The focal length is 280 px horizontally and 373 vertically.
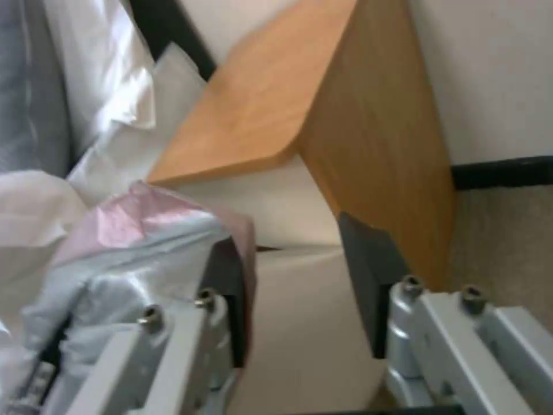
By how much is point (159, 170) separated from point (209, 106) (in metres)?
0.128

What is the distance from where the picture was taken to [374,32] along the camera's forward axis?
0.378 meters

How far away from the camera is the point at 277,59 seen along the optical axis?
425 mm

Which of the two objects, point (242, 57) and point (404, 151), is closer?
point (404, 151)

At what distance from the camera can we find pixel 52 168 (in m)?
0.588

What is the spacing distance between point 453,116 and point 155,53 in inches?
27.29

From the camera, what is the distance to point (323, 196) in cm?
31.9

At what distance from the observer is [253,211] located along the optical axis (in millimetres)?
420

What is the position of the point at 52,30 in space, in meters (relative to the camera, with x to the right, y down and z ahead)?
(-0.473, -0.281, 0.587)

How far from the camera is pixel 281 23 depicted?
1.692 ft

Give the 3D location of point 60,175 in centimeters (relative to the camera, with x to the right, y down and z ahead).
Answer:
(-47.2, -5.4, 60.8)

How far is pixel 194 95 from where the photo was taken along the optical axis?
2.339 feet

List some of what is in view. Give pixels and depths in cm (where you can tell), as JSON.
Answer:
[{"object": "pink-rimmed garbage bag", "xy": [115, 253]}, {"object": "wooden table", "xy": [299, 109], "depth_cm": 28.8}]

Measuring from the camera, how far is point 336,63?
31.4cm

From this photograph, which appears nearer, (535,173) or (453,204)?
(535,173)

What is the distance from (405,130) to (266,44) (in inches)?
10.49

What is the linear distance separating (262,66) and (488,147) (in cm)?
48.0
